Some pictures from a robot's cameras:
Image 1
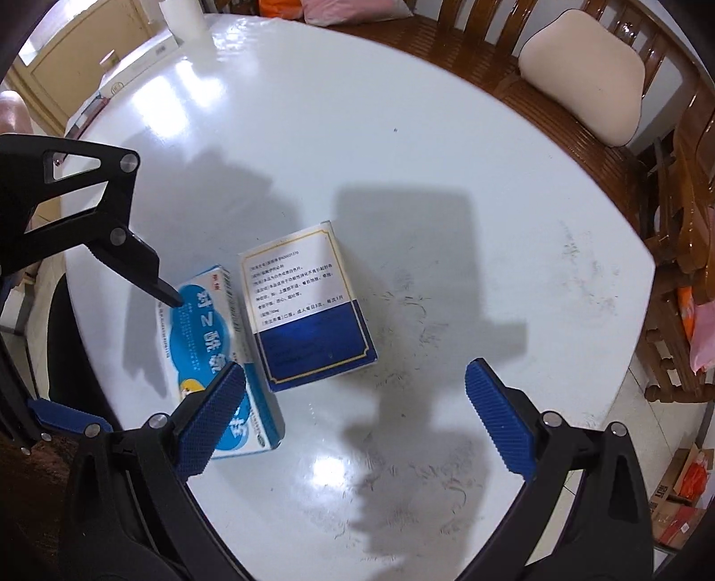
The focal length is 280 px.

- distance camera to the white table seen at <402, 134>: 201 millimetres.
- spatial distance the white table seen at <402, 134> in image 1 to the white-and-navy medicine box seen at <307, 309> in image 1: 163 millimetres.
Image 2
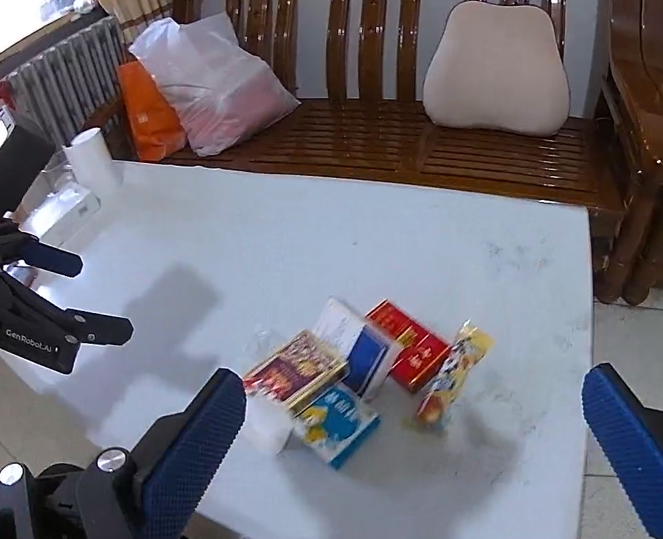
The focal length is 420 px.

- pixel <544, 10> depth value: 983 millimetres.
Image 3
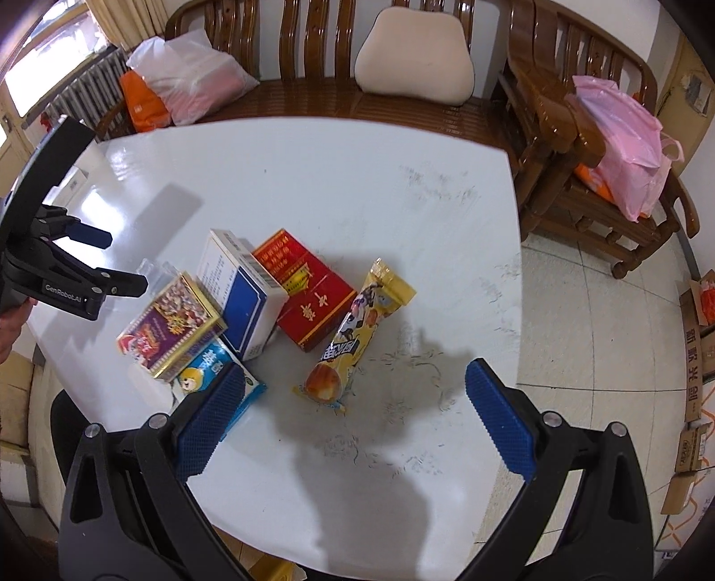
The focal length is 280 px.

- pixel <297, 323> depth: 185 millimetres.
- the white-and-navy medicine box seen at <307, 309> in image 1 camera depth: 141 millimetres.
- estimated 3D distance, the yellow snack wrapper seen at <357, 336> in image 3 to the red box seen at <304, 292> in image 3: 50 millimetres.
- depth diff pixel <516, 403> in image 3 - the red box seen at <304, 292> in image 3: -120 millimetres.
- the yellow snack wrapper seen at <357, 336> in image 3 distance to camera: 179 millimetres.
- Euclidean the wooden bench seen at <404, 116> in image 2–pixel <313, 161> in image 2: 349 millimetres.
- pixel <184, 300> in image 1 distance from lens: 145 millimetres.
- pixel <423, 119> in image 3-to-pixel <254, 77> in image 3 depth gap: 235 millimetres.
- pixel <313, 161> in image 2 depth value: 1128 millimetres.
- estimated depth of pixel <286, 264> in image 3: 207 millimetres.
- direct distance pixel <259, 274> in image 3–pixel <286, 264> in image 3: 33 millimetres.
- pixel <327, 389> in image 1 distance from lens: 154 millimetres.
